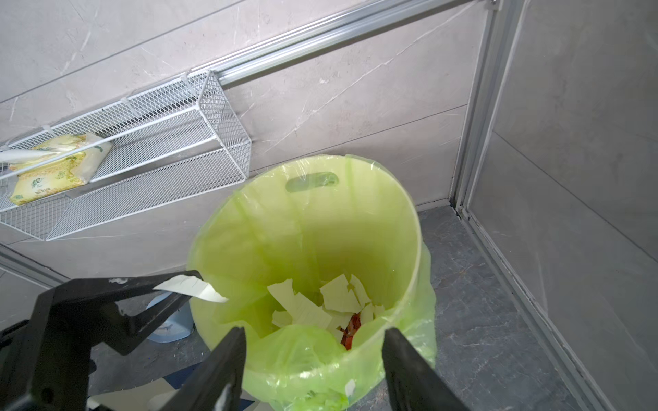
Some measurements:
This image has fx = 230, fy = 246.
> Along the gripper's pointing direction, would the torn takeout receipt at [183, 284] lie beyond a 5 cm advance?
yep
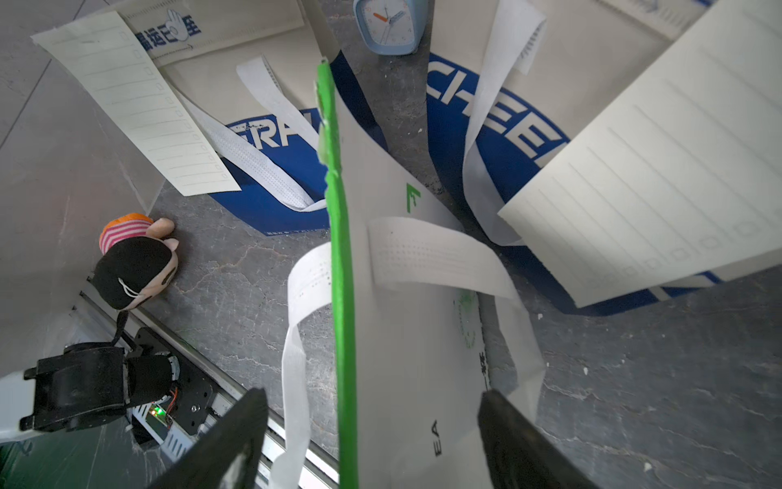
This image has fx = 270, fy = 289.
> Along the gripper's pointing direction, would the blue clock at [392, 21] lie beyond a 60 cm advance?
nope
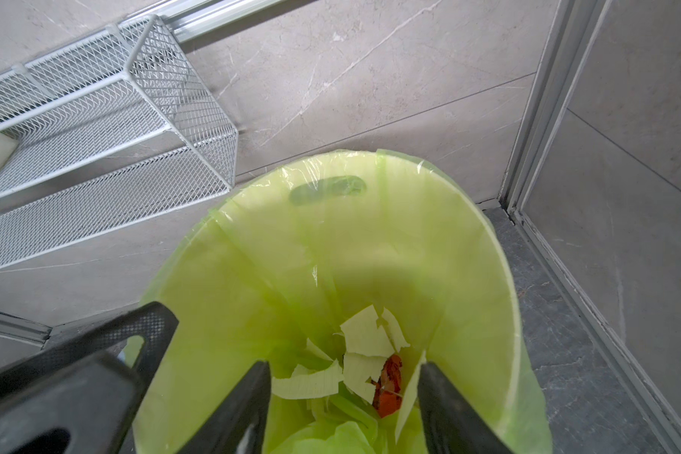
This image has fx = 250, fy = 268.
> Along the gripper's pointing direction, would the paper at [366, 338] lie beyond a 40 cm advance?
nope
